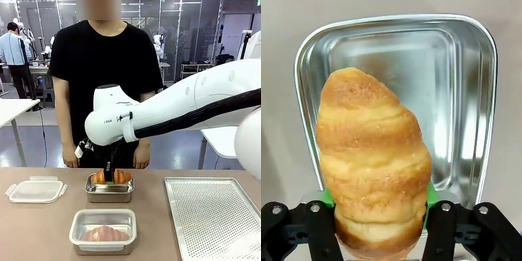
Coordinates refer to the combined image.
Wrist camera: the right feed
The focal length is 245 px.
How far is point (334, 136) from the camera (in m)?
0.096
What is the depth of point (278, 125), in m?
0.214
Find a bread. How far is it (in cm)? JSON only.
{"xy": [372, 159], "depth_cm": 9.3}
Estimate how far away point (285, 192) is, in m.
0.244
